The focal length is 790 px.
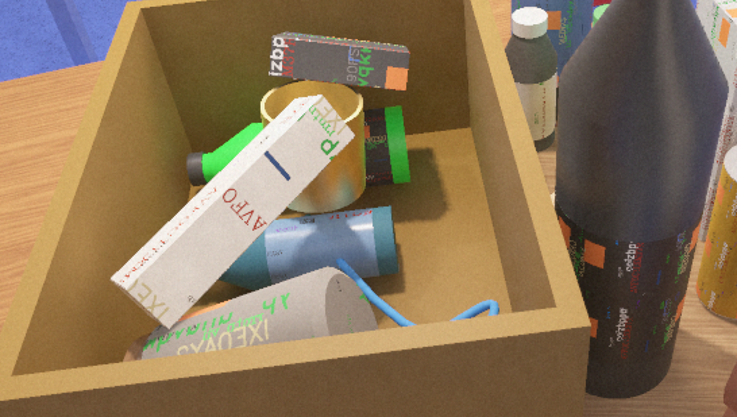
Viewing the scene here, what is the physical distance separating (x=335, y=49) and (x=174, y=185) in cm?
20.8

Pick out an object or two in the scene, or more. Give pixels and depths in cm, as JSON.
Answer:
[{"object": "bottle", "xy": [319, 247], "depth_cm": 61.5}, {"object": "box", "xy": [339, 61], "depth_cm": 60.8}]

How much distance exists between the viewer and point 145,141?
25.60 inches

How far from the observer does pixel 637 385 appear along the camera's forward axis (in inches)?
20.81

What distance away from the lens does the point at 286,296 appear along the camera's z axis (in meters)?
0.462

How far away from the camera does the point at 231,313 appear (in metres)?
0.476

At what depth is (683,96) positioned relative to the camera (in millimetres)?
378

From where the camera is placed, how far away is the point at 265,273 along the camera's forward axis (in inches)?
24.41

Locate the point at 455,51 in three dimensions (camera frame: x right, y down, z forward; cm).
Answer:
(7.9, -14.3, 71.8)

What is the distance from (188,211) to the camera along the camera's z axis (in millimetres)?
519

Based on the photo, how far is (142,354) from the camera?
491 millimetres

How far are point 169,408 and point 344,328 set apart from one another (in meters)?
0.107

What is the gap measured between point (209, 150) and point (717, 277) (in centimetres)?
47.8

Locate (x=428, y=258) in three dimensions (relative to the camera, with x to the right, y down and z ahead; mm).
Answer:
(50, 41, 656)
